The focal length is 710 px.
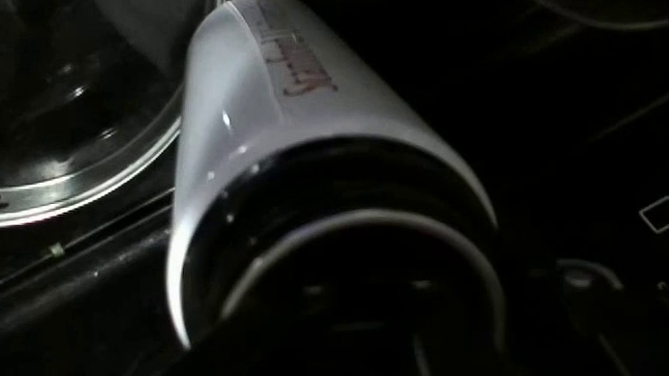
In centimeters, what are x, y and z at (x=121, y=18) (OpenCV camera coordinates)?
(-9.9, -7.9, 33.0)

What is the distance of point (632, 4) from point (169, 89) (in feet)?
0.757

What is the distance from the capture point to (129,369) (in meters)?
0.372

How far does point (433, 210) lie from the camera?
0.138 m

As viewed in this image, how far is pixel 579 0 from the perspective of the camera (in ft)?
0.654

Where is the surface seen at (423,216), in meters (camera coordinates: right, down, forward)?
(0.017, 0.005, 0.133)

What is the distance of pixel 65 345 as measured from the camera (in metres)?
0.389

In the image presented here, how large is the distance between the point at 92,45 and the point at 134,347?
0.159 meters

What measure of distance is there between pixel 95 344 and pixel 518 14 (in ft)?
0.953

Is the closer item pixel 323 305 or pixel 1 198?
pixel 323 305

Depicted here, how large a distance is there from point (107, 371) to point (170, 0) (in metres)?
0.194

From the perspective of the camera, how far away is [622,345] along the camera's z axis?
0.329 ft

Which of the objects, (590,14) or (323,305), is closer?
(323,305)

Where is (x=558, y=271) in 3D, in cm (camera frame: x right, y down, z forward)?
(4.1, 1.5, 13.0)

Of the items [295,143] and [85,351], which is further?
[85,351]

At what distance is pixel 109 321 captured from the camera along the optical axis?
393 millimetres

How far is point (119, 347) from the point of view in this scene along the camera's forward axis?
0.384 meters

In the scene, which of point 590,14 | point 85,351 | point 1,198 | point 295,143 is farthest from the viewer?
point 85,351

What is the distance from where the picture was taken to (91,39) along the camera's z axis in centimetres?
33.3

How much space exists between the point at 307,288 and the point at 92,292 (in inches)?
11.85

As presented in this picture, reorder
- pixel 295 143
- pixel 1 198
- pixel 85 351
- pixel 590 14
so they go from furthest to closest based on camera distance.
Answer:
pixel 85 351, pixel 1 198, pixel 590 14, pixel 295 143

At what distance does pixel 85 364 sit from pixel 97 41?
0.561ft

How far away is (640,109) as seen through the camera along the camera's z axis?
13.37 inches
